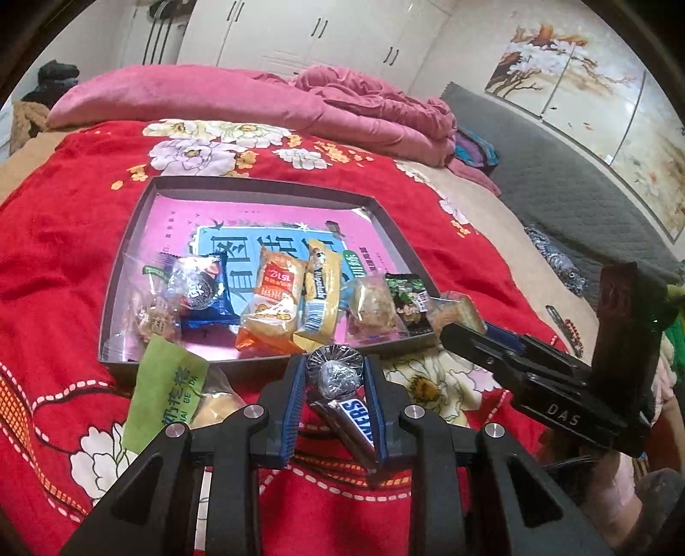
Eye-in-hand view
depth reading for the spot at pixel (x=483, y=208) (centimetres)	83.7
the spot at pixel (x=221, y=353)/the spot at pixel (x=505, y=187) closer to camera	spot at pixel (x=221, y=353)
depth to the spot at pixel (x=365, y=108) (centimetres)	65.5
